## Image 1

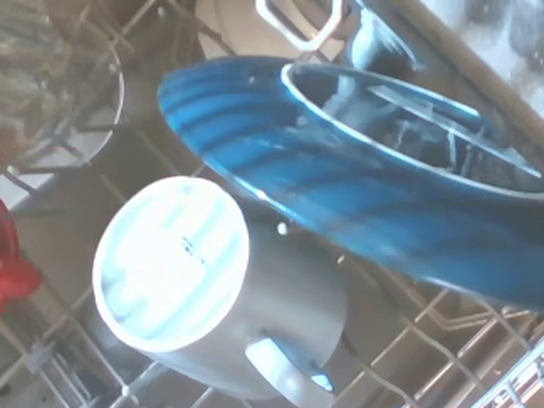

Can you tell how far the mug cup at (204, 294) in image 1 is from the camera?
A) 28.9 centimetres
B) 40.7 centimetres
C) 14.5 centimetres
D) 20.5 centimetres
B
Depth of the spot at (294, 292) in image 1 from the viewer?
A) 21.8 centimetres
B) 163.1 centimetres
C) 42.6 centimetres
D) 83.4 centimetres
C
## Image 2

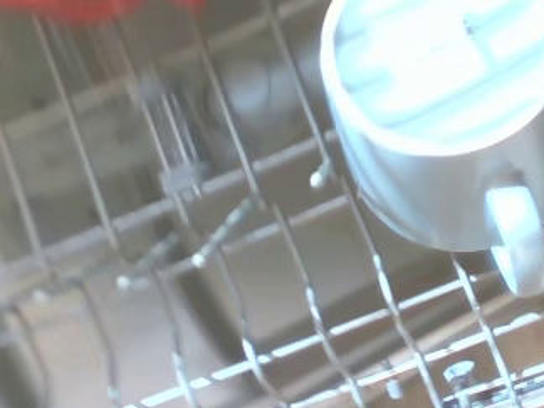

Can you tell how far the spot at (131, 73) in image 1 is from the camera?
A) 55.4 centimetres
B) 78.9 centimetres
A
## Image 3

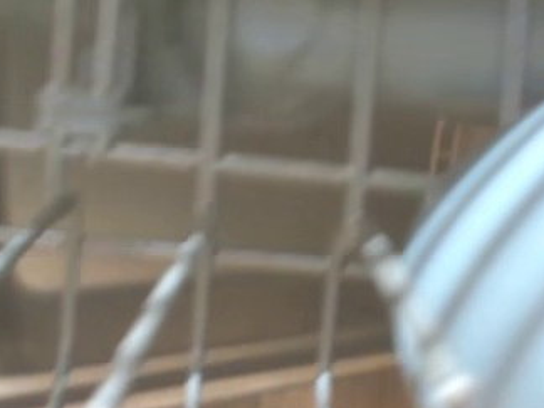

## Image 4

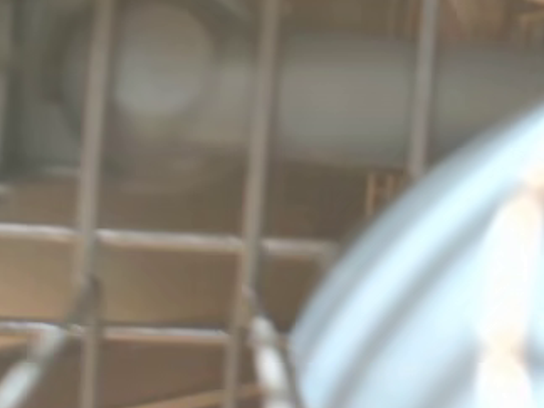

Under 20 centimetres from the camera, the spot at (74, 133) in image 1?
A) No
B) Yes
A
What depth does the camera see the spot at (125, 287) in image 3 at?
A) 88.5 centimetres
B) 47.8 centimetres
B
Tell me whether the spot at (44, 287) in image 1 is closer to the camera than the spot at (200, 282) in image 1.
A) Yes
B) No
B
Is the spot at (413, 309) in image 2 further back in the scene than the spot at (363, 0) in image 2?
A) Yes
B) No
A
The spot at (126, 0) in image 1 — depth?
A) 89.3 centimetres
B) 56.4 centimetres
B
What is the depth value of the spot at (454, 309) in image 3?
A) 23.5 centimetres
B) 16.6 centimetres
B
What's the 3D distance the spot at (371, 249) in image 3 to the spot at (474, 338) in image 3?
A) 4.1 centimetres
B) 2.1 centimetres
A
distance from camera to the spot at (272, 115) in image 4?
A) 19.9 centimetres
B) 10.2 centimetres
A
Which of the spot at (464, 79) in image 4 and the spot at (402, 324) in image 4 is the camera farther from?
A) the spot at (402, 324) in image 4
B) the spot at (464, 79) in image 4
B
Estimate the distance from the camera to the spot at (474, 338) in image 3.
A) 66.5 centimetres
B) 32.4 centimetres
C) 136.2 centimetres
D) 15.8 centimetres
D
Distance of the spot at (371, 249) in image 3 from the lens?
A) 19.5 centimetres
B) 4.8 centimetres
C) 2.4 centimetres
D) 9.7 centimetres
A
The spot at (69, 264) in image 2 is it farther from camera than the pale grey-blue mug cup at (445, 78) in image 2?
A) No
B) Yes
B
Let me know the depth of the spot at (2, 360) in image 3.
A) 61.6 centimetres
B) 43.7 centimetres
B
